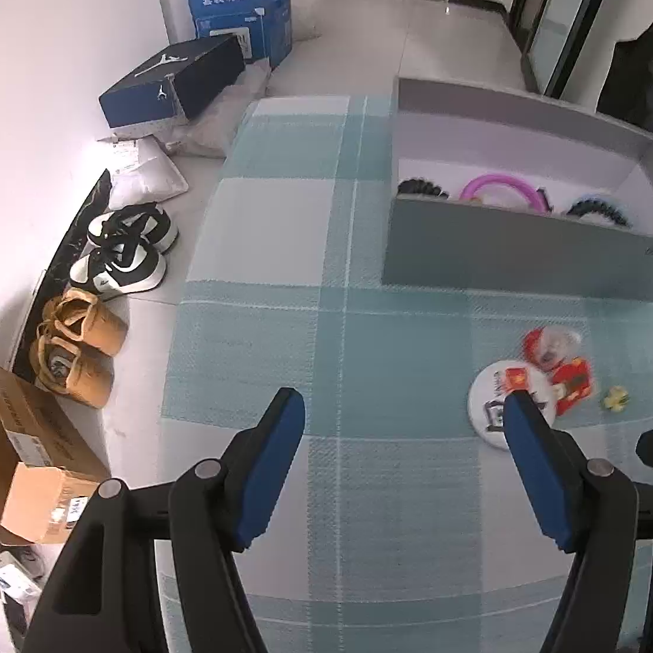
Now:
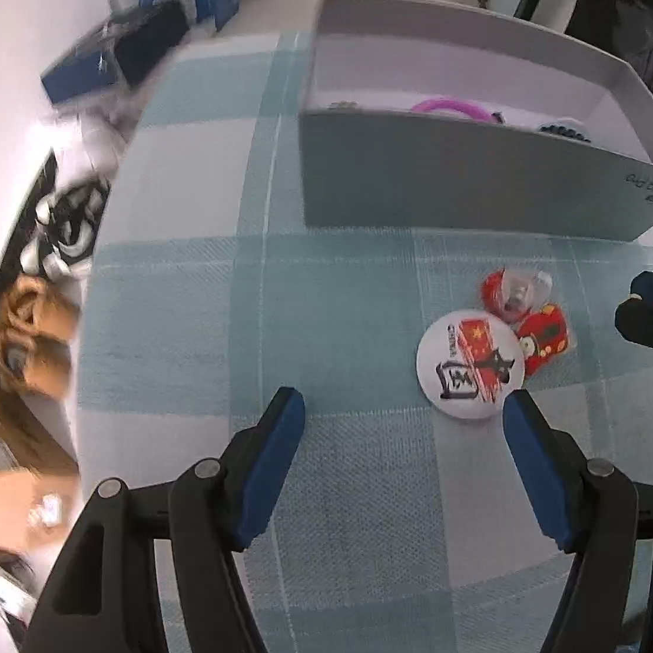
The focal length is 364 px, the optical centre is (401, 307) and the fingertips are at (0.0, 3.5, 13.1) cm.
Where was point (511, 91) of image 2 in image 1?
[554, 165]
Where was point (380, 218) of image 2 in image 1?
[443, 281]
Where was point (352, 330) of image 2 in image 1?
[416, 371]
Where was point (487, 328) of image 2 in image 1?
[527, 375]
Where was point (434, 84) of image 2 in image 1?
[490, 158]
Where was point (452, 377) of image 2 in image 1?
[496, 414]
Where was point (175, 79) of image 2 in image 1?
[252, 133]
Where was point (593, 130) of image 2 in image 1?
[623, 200]
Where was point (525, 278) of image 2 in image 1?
[560, 335]
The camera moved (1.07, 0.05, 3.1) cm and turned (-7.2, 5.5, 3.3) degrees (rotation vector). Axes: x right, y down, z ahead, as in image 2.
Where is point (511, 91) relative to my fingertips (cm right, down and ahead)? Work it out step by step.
Same point in image 1: (554, 165)
Lens distortion: too large to triangulate
Depth ≈ 18.2 cm
Right of the camera ≈ 6.6 cm
Down from the camera ≈ -12.9 cm
From the fingertips = (right, down, depth) - fingertips = (6.6, -12.9, 18.2) - (0.0, 3.5, 13.1) = (6.6, -16.4, 5.1) cm
Between the fingers? no
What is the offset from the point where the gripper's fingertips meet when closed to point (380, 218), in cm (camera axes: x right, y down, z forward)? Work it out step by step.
Same point in image 1: (443, 281)
Lens distortion: small
Without the rotation = (443, 281) rotated by (7.2, -5.5, -3.3) degrees = (405, 233)
Shift in x = 405 - 380 = 25 px
Pixels from centre = 405 - 401 = 4 px
Depth = (focal length × move right - pixels from centre × move ahead) / shift = (364 × 1.07 - 4 × 3.1) / 25 = (389.48 - 12.4) / 25 = 377.08 / 25 = 15.1 cm
Right of the camera = (x - centre x) × depth / focal length = (380 - 401) × 15.1 / 364 = -0.9 cm
Down from the camera = (y - centre y) × depth / focal length = (218 - 307) × 15.1 / 364 = -3.7 cm
From the fingertips = (right, down, depth) - fingertips = (-0.9, -3.7, 15.1) - (0.0, 3.5, 13.1) = (-0.9, -7.2, 2.0) cm
Between the fingers? no
